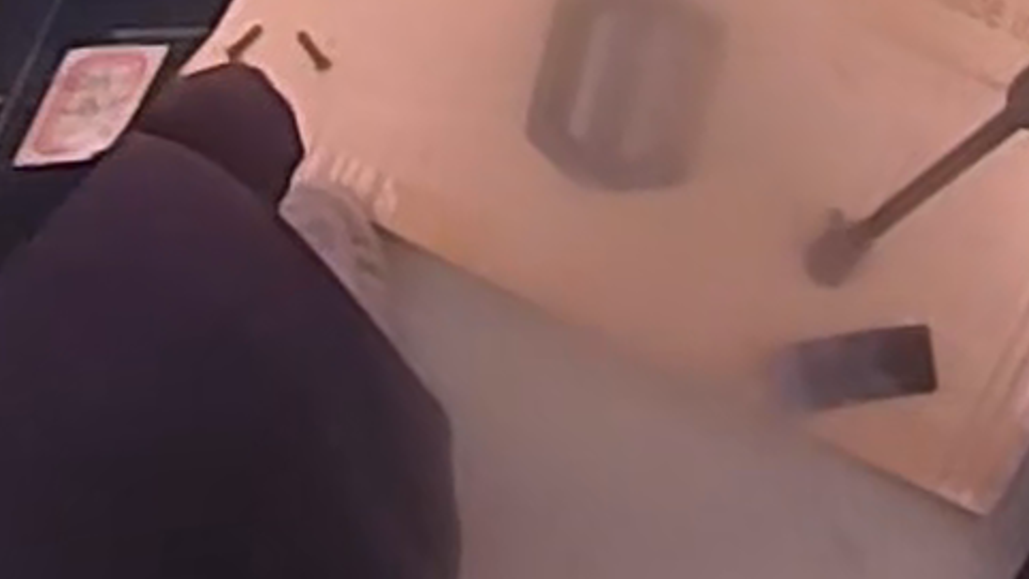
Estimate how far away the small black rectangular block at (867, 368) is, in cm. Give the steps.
Opposite edges: (777, 381), (935, 356)
True size ≈ 8.2 cm
Size in pixels = √((935 − 777)² + (381 − 356)²) = 160 px
Focal length ≈ 1700 px
Distance from the camera = focal length × true size ÷ size in pixels = 1700 × 8.2 ÷ 160 = 87.1 cm
